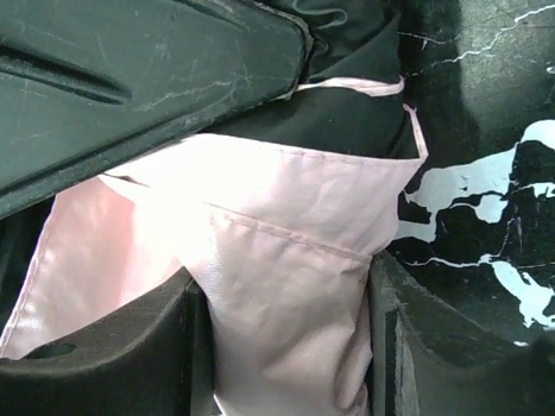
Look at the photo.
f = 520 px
Q: Give the depth of the umbrella at (294, 226) relative to the camera. No need to be exact.
A: 11 cm
Q: Is the point at (150, 104) farther from the camera than the point at (468, 90)? Answer yes or no.
A: no
Q: what is distance of the point at (133, 229) to the camera
No need to be exact.
A: 13 cm
Q: What depth does the camera see the point at (468, 126) at? No need to be exact.
A: 12 cm
Q: Can you tell how far the point at (27, 339) is from the camera? No need to be exact.
A: 13 cm
Q: Is it more than 15 cm from the camera to the point at (49, 108)? Answer yes or no.
A: no
Q: please estimate depth for the point at (31, 168)
No need to be exact.
A: 10 cm
